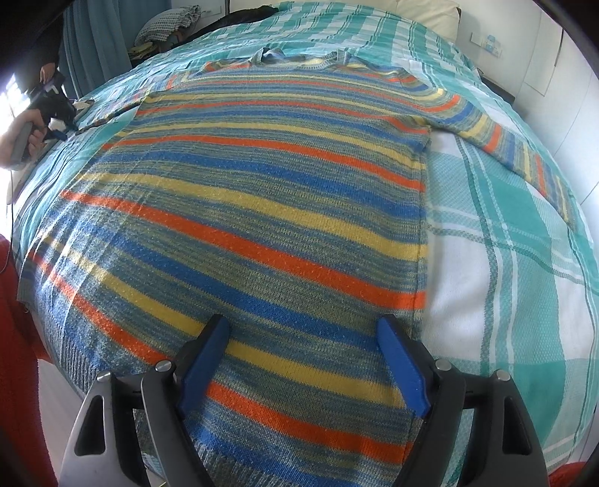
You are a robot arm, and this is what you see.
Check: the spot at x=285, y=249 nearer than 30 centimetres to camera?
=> Yep.
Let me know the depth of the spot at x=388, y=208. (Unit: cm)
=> Close to 13.3 centimetres.
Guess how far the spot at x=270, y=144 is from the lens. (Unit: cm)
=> 16.4 centimetres from the camera.
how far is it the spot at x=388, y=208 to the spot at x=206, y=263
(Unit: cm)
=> Approximately 11.1 centimetres.
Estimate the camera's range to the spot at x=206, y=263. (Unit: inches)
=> 4.6 inches from the camera.
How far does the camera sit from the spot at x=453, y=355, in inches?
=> About 3.5 inches from the camera.
